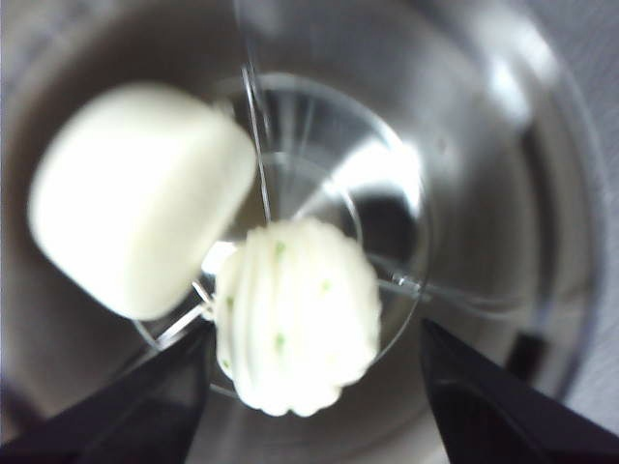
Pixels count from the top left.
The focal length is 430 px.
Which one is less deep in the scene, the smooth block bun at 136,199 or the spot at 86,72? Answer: the smooth block bun at 136,199
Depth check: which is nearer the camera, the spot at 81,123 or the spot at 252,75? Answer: the spot at 81,123
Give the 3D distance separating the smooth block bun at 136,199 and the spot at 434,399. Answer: 8.8 cm
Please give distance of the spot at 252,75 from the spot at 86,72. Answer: 5.7 cm
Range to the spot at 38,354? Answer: 14.7 cm
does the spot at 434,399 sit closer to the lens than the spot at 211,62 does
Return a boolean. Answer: true
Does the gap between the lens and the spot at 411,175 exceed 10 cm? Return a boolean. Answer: true
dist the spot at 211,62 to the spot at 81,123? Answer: 5.8 cm
